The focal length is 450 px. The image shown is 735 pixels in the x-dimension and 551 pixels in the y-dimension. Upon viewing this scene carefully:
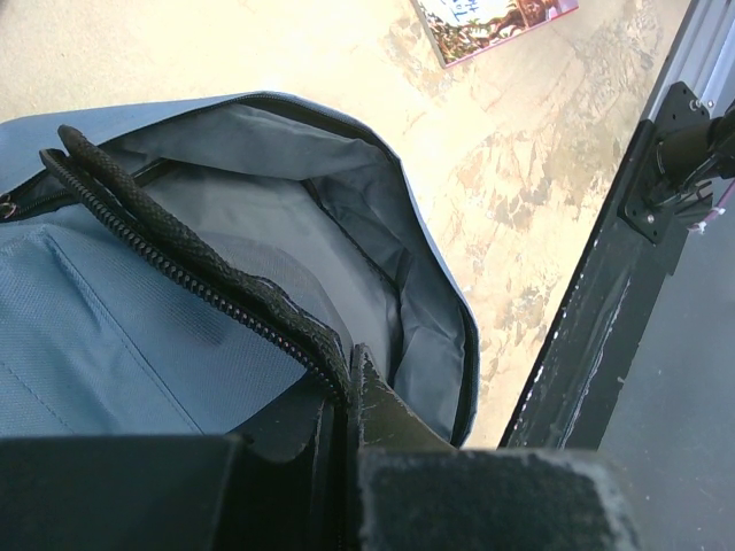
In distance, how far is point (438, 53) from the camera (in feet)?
1.340

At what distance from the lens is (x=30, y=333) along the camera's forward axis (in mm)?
237

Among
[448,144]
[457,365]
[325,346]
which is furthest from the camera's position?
[448,144]

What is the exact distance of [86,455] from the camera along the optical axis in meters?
0.033

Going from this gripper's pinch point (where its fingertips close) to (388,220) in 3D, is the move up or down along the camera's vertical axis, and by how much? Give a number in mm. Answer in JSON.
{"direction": "up", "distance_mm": 65}

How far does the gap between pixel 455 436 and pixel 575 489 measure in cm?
29.5

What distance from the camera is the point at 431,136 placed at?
0.406m

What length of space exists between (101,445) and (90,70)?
0.351 m

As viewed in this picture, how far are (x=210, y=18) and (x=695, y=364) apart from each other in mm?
631

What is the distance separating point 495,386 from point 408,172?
217mm

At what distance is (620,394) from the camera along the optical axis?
19.21 inches

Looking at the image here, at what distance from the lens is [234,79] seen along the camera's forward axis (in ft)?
1.105

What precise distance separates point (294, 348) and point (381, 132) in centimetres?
31.4

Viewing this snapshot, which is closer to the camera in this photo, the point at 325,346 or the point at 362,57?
the point at 325,346

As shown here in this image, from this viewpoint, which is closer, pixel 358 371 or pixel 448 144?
pixel 358 371

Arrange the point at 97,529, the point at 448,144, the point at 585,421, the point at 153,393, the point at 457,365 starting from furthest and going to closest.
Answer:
1. the point at 585,421
2. the point at 448,144
3. the point at 457,365
4. the point at 153,393
5. the point at 97,529

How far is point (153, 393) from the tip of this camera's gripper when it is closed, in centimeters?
15.8

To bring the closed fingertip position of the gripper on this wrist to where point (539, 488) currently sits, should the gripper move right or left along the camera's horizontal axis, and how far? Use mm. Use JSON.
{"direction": "right", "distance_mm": 20}

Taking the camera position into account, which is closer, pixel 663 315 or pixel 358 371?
pixel 358 371

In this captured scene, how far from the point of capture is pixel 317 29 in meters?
0.364

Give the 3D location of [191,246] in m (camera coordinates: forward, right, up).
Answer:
(0.108, -0.044, 0.008)

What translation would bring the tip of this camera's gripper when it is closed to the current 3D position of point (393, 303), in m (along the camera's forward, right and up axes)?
(0.197, 0.022, 0.006)

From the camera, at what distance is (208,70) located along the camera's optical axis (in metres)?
0.329

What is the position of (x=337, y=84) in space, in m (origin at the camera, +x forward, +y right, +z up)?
(0.370, -0.031, 0.162)

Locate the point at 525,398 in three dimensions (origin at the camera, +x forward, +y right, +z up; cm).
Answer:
(44.2, 14.9, -11.9)

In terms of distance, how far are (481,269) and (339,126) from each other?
0.707ft

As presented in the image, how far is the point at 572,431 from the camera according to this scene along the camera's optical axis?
0.458 metres
